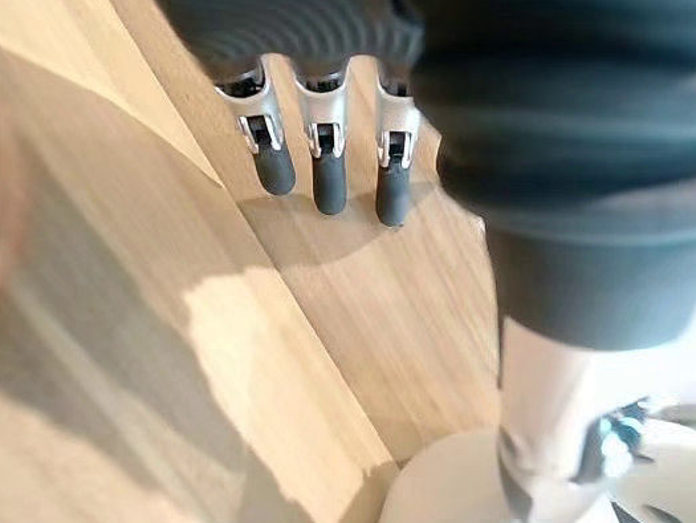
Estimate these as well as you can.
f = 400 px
[request] Is the spot at pixel (548, 382) nearer than 0.03 m to the camera or not? (yes/no)
[reply] No
[request] How far is the spot at pixel (353, 39) from where the picture was taken? Measure in m.
[reply] 0.064 m
[request] i need the depth for the spot at pixel (606, 264)
Measure in m.
[reply] 0.052 m
